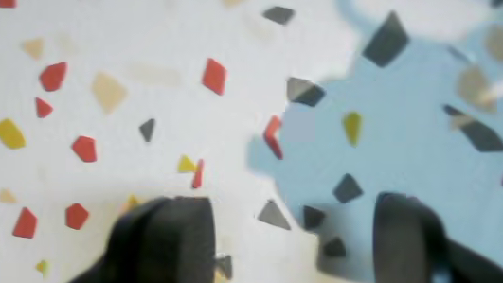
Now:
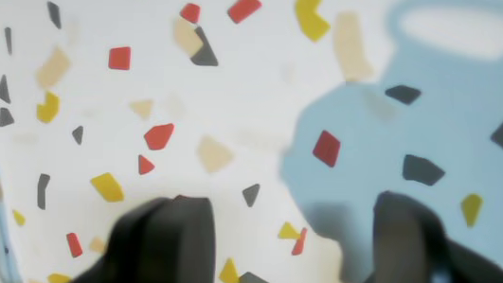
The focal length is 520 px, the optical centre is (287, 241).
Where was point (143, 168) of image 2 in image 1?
[41, 111]
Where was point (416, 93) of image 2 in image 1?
[290, 13]
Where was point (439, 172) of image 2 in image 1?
[319, 93]
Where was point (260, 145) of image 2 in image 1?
[152, 78]
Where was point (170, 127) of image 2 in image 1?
[62, 66]
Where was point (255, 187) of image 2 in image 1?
[150, 122]
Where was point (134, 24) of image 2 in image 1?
out of view
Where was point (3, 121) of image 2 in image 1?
out of view
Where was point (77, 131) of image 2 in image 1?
out of view
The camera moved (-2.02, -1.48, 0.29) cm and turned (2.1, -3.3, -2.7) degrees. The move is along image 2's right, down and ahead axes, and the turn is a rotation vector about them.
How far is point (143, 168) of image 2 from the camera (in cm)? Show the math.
In image 1: (41, 111)
Lens distortion: small
With the camera's turn undone = (41, 111) rotated by (-2.1, 3.3, 2.7) degrees = (84, 124)
Shift in x = 84 - 143 = -59 px
Pixels from centre = 84 - 287 = -203 px
Depth = (focal length * move right - pixels from centre * move ahead) / shift = (520 * (-2.02) - (-203) * 0.29) / (-59) = (-1050.4 - (-58.87)) / (-59) = -991.53 / (-59) = 16.8 cm
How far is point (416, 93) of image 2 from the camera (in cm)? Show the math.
In image 1: (290, 13)
Lens distortion: small
With the camera's turn undone = (290, 13) rotated by (-2.1, 3.3, 2.7) degrees = (330, 36)
Shift in x = 330 - 416 = -86 px
Pixels from centre = 330 - 287 = 43 px
Depth = (focal length * move right - pixels from centre * move ahead) / shift = (520 * (-2.02) - 43 * 0.29) / (-86) = (-1050.4 - 12.47) / (-86) = -1062.87 / (-86) = 12.4 cm
